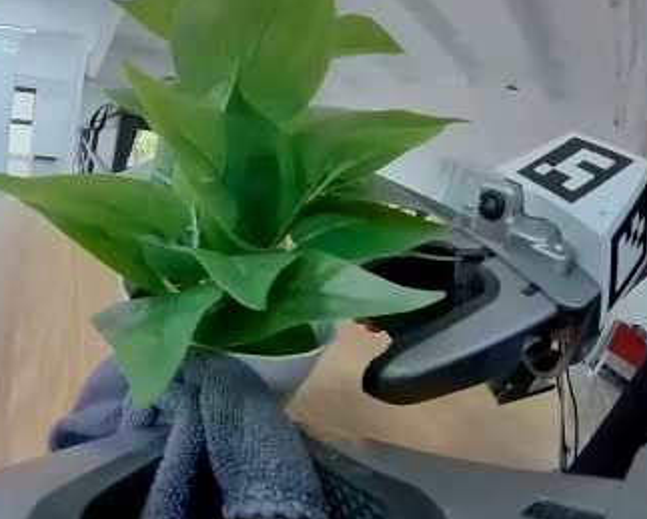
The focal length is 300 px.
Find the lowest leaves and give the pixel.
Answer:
(249, 201)

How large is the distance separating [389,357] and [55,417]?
0.621ft

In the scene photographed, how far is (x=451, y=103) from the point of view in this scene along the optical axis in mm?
5663

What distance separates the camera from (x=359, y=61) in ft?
18.724

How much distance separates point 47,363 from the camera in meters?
0.148

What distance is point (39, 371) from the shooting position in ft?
0.452

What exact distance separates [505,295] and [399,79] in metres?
6.952

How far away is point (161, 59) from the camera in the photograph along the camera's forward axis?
5018 millimetres

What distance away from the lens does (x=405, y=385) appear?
124mm

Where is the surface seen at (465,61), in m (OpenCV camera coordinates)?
(2.534, -3.247, 4.710)

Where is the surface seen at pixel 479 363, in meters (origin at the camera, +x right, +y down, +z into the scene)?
(0.072, 0.045, 0.133)

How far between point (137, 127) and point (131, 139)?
3.5 cm

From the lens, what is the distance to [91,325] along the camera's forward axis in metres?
0.207

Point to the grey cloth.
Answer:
[225,459]

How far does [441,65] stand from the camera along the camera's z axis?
5083mm
